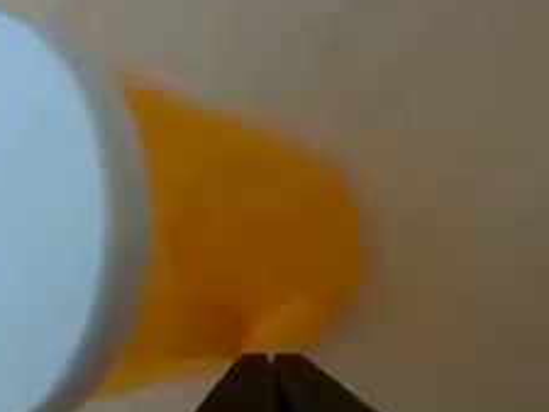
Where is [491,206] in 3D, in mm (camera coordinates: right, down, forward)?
(30, 0, 114)

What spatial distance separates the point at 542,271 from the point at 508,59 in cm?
3.0

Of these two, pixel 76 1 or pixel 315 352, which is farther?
pixel 76 1

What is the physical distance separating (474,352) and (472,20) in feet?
0.154

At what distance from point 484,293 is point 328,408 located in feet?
0.121

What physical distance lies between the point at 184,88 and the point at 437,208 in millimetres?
50

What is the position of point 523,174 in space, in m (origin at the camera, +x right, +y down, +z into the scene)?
(0.034, -0.004, 0.112)

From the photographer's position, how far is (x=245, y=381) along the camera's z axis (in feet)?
0.310

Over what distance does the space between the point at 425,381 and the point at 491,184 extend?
0.030 metres

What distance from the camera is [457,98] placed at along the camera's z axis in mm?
117

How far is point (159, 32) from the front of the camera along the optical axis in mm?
143

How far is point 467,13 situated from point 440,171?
0.075 feet

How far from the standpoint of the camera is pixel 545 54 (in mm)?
112

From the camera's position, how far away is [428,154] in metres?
0.119

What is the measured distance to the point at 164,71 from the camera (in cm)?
14.2

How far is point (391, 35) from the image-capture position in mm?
123

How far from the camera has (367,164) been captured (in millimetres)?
123

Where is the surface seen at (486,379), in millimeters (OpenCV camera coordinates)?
(30, 24, 112)

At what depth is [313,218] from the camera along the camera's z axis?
11.4cm
